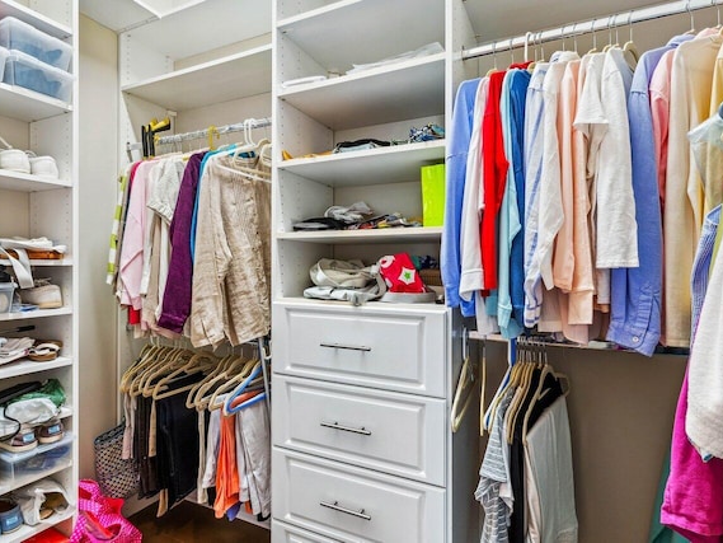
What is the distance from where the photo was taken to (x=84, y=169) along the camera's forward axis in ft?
6.48

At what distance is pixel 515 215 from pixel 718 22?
0.89 meters

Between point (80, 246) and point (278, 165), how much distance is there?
110 centimetres

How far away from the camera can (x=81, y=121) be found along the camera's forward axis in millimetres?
1955

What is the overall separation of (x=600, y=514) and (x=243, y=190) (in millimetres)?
1781

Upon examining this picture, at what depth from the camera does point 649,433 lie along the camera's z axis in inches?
56.8

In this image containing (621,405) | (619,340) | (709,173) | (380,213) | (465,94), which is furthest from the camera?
(380,213)

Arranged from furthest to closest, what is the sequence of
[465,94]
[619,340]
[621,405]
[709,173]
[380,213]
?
[380,213] > [621,405] > [465,94] > [619,340] > [709,173]

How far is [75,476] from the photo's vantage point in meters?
1.65

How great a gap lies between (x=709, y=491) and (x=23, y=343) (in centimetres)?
200

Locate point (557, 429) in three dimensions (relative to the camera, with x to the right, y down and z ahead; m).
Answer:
(0.61, 0.49, 1.33)

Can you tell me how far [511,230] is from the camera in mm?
1096

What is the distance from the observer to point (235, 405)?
1657 mm

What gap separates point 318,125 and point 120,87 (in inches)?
42.1

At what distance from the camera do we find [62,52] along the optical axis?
161 centimetres

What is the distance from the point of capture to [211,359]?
2.07 m

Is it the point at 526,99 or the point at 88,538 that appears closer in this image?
the point at 526,99

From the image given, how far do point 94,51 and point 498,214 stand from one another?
2.03 meters

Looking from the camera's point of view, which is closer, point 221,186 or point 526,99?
point 526,99

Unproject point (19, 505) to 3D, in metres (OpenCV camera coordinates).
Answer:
(-1.24, 0.85, 1.55)

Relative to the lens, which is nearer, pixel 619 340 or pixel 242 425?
pixel 619 340

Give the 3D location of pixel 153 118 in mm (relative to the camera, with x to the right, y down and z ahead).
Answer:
(-1096, -803, 2247)

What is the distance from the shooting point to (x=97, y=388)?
6.72ft
